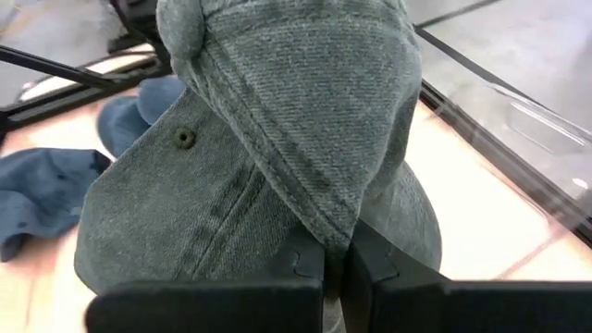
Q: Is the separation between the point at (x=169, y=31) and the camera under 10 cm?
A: Yes.
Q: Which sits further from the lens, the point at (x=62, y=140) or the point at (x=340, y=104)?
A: The point at (x=62, y=140).
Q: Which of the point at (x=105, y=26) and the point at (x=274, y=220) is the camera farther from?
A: The point at (x=105, y=26).
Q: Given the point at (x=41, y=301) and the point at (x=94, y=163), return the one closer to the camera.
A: The point at (x=41, y=301).
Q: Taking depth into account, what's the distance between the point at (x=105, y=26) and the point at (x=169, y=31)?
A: 320.8 cm.
